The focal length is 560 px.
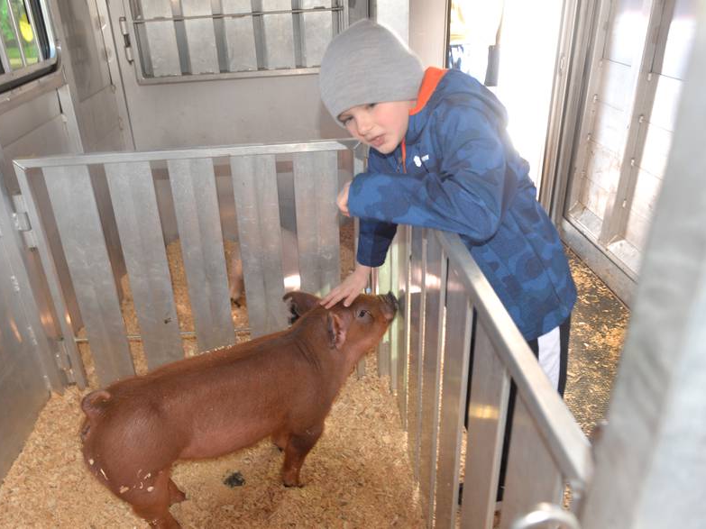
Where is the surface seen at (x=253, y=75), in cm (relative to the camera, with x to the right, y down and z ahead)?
(-75, -144, 427)

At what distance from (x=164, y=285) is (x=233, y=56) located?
2271mm

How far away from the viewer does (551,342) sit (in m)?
1.68

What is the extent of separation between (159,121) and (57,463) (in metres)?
2.71

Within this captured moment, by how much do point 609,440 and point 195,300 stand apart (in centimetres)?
245

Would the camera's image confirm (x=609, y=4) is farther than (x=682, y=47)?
Yes

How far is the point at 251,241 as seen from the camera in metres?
2.65

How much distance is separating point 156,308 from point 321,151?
113 cm

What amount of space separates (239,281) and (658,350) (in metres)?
3.41

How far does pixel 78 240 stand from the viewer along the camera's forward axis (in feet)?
8.50

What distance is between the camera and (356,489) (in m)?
2.41

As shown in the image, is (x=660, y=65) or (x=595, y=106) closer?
(x=660, y=65)

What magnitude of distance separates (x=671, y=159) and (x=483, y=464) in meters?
1.01

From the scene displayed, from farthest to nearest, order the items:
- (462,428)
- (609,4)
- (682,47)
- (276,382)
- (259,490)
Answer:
(609,4) > (682,47) > (259,490) > (276,382) > (462,428)

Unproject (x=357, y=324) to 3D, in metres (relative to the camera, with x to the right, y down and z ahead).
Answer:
(0.02, 0.25, 2.33)

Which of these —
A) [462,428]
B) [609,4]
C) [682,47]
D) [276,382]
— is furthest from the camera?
[609,4]

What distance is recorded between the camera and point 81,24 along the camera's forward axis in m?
3.59

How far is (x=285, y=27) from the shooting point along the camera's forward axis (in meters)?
4.17

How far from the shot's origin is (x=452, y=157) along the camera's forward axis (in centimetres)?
144

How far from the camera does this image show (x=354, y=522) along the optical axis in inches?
89.1

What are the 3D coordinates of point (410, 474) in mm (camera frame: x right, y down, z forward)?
(252, 917, 2462)

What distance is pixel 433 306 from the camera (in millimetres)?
1803
